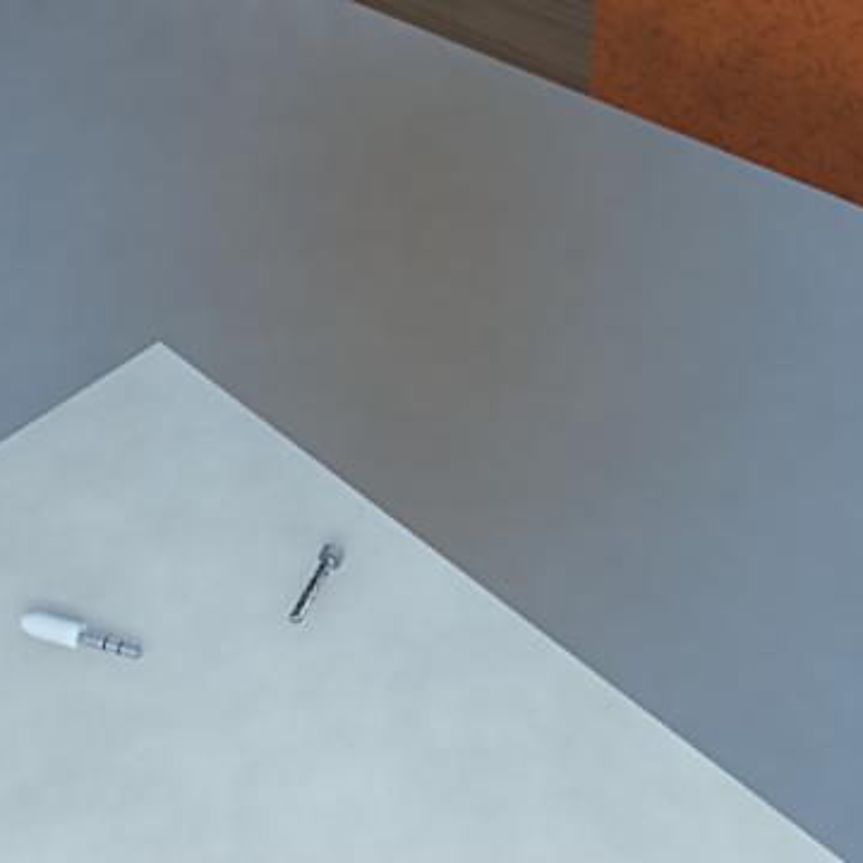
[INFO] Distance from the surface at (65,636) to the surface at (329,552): 12.7 centimetres
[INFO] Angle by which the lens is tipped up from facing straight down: 44 degrees
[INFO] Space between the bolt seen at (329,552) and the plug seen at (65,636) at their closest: 6.7 centimetres
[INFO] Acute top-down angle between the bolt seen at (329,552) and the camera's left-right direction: 67 degrees
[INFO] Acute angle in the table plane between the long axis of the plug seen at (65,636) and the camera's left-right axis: 19 degrees
